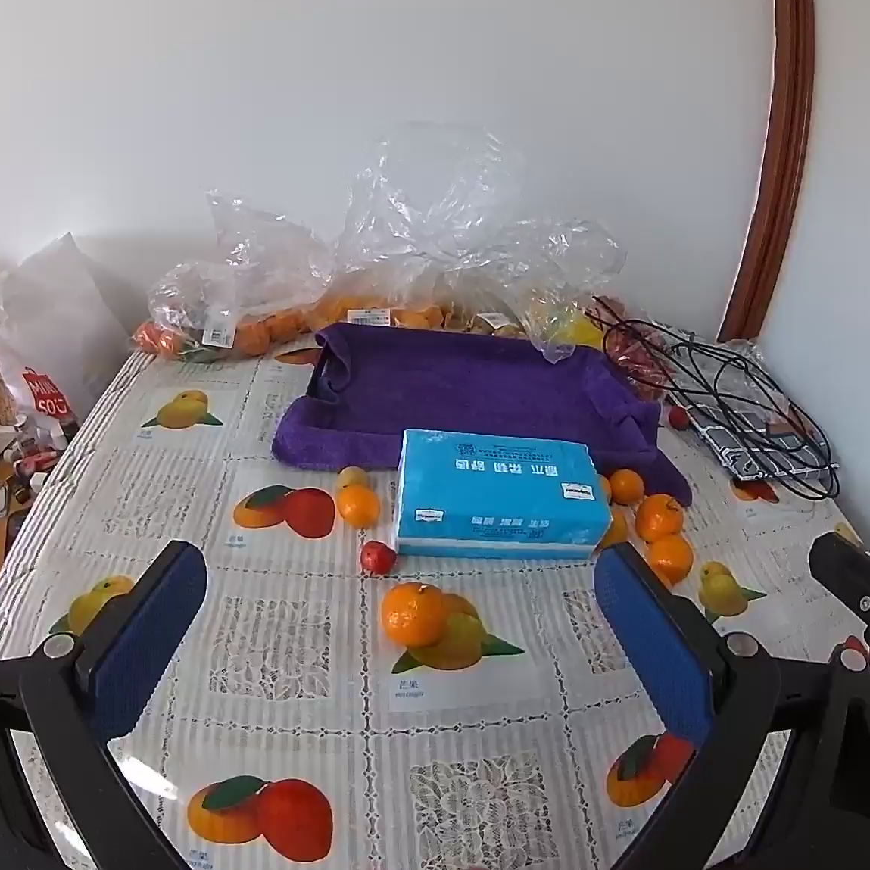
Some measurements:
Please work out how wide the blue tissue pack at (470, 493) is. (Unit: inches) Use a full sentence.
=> Width-wise, the blue tissue pack at (470, 493) comes in at 3.7 inches.
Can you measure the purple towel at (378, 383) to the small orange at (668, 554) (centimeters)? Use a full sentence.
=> From the purple towel at (378, 383) to the small orange at (668, 554) it is 34.1 centimeters.
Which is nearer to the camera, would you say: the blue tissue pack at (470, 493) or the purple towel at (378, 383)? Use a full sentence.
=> Of the two, the blue tissue pack at (470, 493) and the purple towel at (378, 383), the one nearest the camera is the blue tissue pack.
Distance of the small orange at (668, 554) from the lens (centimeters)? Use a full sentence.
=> From where the picture was taken, the small orange at (668, 554) is about 31.1 centimeters away.
